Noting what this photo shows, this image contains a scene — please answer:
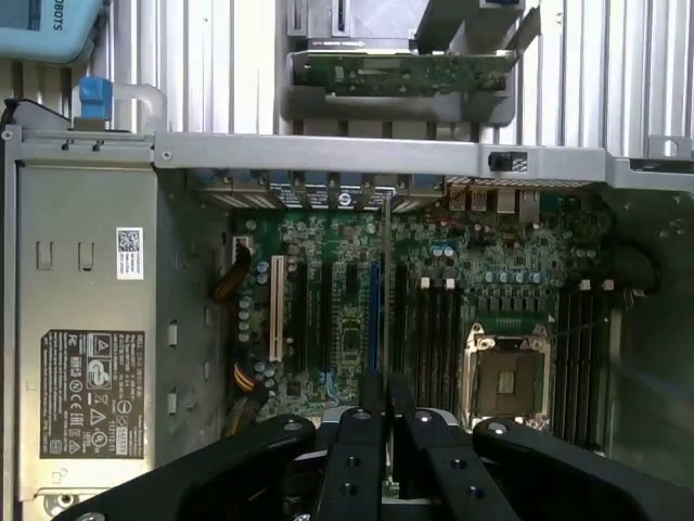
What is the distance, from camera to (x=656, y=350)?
326 mm

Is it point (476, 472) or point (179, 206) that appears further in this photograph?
point (179, 206)

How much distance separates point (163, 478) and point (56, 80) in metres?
0.40

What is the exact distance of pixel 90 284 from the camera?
208 millimetres

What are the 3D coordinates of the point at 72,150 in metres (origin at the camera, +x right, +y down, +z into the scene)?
(-0.131, -0.055, 0.202)

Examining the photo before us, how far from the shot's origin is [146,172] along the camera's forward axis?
20.8 centimetres

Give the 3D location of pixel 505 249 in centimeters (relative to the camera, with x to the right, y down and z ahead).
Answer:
(13.7, -1.4, 36.5)

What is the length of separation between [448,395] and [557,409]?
99mm

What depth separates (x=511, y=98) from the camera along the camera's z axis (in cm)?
38.1

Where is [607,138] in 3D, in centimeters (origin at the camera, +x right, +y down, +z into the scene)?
(24.1, -11.7, 38.8)

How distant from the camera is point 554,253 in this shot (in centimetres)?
36.7

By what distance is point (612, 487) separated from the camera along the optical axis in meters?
0.08

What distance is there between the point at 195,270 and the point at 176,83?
193 millimetres

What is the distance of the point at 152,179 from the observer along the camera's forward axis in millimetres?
208

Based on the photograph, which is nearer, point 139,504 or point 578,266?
point 139,504

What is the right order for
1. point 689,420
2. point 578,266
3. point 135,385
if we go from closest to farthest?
1. point 135,385
2. point 689,420
3. point 578,266

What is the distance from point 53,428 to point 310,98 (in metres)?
0.30

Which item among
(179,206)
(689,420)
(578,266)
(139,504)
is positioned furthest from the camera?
(578,266)

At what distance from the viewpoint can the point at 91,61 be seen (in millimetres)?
362

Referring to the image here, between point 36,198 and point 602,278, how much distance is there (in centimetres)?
40.6

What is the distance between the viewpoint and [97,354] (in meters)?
0.21

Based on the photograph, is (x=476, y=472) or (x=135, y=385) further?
(x=135, y=385)

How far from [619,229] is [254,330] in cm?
31.9
